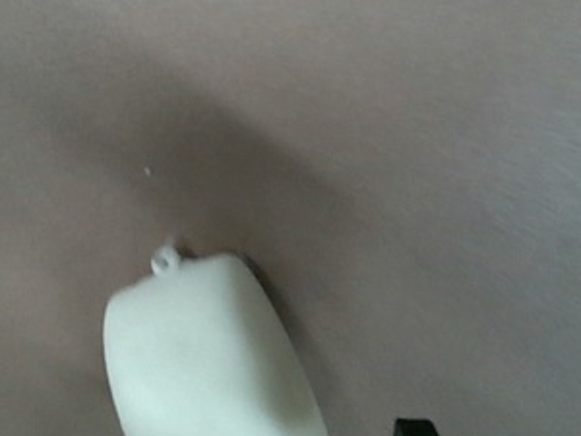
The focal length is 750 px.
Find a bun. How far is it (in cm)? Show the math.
Position in the image: (217, 402)
Opposite edges: (122, 428), (300, 360)
Size in the image = sqrt((300 - 122)**2 + (428 - 360)**2) = 191 px
Physical size ~ 4.2 cm
Distance = focal length * physical size / size in the image = 750 * 4.2 / 191 = 16.5 cm
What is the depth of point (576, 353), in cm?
18.6
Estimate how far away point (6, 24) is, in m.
0.170
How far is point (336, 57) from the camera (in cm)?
16.9
